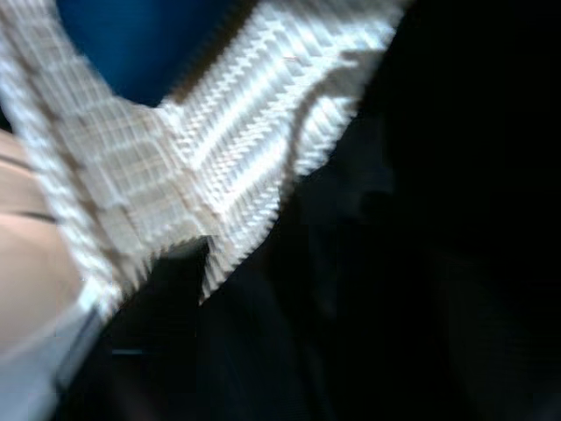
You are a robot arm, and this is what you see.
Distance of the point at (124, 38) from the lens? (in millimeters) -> 134mm, roughly.
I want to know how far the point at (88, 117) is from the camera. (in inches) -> Roughly 6in.
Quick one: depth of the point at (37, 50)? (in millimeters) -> I'd say 156mm.
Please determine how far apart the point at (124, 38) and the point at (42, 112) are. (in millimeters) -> Looks like 51mm.
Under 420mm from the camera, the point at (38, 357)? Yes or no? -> yes
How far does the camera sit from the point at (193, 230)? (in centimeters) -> Maybe 16cm.
